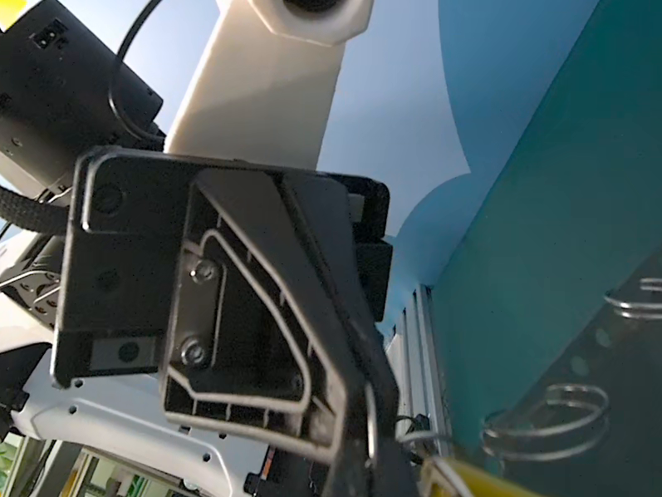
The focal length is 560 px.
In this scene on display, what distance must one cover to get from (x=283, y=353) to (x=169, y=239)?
43 mm

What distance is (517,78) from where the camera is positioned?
639mm

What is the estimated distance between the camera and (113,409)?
1.500 ft

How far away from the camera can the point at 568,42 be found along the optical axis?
2.013 ft

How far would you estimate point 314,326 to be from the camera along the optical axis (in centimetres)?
11.7

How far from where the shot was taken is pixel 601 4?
54.7 centimetres

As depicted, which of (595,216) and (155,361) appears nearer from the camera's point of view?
(155,361)

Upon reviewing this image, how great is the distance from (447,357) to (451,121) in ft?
0.861

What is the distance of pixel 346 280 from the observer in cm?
12.9

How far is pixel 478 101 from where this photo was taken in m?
0.658

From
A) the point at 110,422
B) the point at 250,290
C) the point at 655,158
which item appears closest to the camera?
the point at 250,290

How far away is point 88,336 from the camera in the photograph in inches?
6.32

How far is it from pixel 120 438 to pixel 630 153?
0.433 meters

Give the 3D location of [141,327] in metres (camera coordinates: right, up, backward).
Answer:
(-0.052, -0.019, -0.164)

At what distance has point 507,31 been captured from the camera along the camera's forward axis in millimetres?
618

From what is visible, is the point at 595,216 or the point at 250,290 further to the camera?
the point at 595,216

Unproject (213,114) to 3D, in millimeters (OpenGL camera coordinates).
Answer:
(-34, 37, -160)

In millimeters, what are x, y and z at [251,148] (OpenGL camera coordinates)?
(-23, 29, -168)

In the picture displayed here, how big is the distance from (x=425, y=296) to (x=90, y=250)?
2.071 feet

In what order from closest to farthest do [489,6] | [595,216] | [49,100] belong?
[49,100] → [595,216] → [489,6]

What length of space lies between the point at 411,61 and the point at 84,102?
1.657 ft

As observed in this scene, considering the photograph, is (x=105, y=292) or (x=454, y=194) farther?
(x=454, y=194)

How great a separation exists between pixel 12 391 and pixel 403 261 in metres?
0.469
